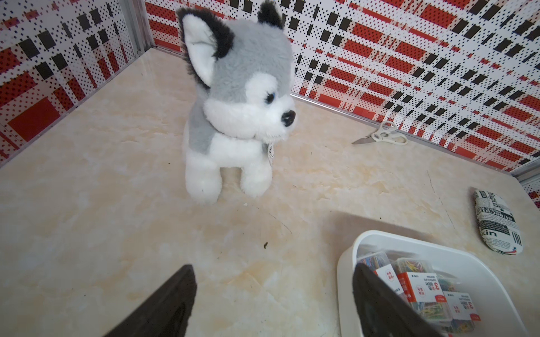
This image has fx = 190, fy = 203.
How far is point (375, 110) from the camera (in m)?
0.580
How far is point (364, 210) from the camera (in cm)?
36.7
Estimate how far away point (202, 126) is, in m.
0.227
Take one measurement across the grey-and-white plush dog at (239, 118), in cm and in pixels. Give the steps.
Actual size ~ 21.4 cm
Edges: (234, 21), (243, 190)
Size in the image = sqrt((243 - 234)**2 + (190 - 21)**2) = 169 px
